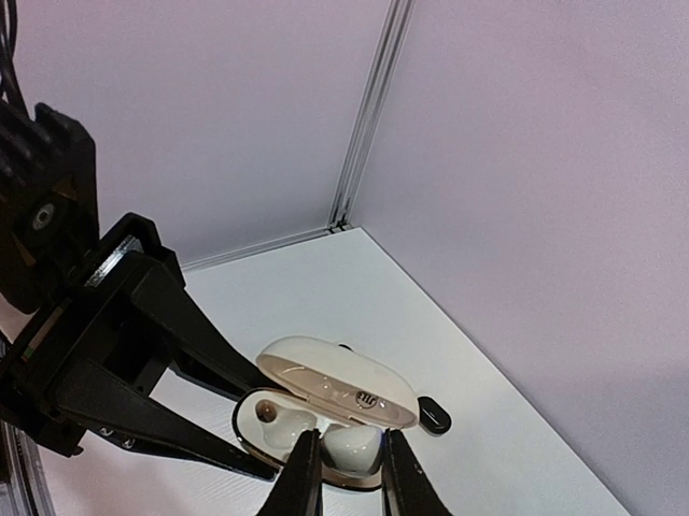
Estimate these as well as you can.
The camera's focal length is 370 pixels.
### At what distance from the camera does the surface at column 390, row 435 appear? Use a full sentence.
From the viewpoint of this photo, the surface at column 390, row 435 is 0.086 m away.

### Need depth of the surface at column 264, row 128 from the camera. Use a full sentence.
The distance between the lens and the surface at column 264, row 128 is 0.586 m.

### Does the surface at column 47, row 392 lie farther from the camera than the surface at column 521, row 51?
No.

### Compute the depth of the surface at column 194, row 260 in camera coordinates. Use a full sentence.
The surface at column 194, row 260 appears at a camera distance of 0.671 m.

